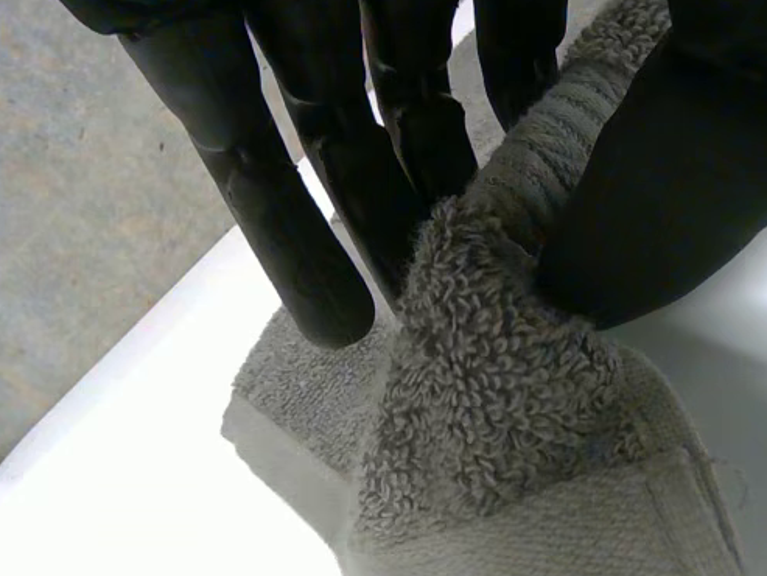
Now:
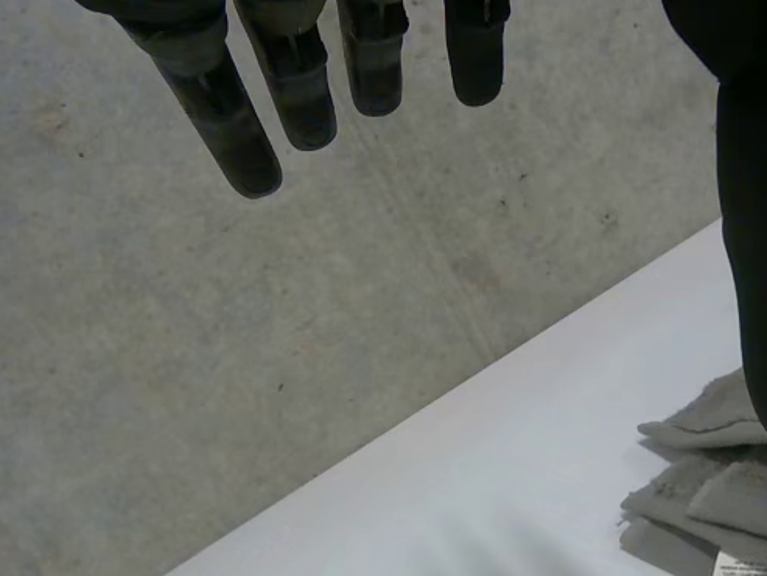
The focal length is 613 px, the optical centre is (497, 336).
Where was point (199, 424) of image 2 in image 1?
[90, 198]
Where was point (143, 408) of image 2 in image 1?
[22, 191]
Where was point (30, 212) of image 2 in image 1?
out of view
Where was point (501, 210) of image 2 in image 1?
out of view
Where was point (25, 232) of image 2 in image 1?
out of view
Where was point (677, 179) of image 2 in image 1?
out of view
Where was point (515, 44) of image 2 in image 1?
out of view
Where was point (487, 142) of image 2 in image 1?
out of view
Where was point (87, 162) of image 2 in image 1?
out of view
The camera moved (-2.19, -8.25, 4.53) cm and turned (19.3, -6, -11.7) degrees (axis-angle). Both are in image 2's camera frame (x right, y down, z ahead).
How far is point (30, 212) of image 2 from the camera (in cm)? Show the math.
In image 1: out of view, so can't triangulate
Depth ≈ 53.7 cm
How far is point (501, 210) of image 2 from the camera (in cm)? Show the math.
In image 1: out of view, so can't triangulate
Depth ≈ 69.4 cm
